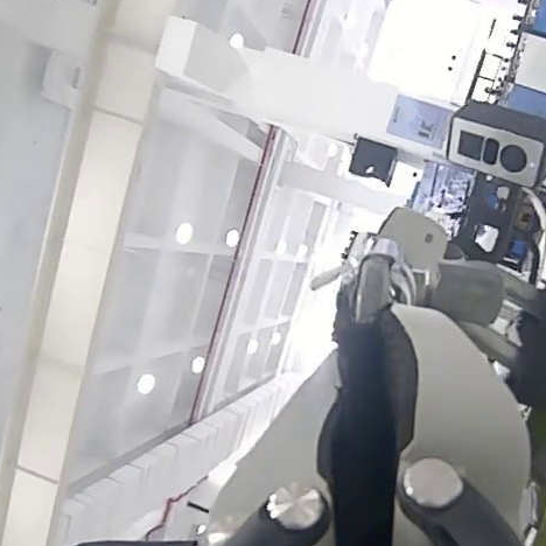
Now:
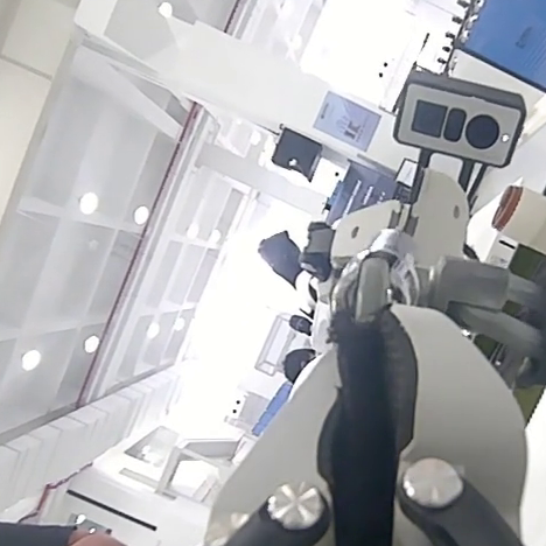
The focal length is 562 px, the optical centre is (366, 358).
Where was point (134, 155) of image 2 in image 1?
[221, 183]
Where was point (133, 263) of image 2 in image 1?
[229, 284]
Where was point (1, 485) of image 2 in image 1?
[130, 501]
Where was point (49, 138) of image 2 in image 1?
[144, 177]
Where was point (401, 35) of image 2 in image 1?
[467, 25]
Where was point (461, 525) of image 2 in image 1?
on the gripper
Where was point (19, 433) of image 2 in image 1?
[140, 451]
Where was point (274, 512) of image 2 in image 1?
on the gripper
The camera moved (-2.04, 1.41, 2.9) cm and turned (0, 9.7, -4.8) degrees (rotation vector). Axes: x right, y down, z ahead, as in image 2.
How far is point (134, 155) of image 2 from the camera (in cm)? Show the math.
In image 1: (221, 183)
Lens distortion: small
Corrected for the turn = (221, 183) rotated by (0, -9.7, 4.8) degrees = (131, 156)
Disparity in x = 131 - 134 = -3 px, too small to triangulate
Depth by eye ≈ 539.5 cm
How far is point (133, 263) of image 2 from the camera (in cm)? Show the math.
In image 1: (229, 284)
Lens distortion: small
Corrected for the turn = (229, 284) rotated by (0, -9.7, 4.8) degrees = (130, 264)
Disparity in x = 130 - 133 = -3 px, too small to triangulate
Depth by eye ≈ 592.6 cm
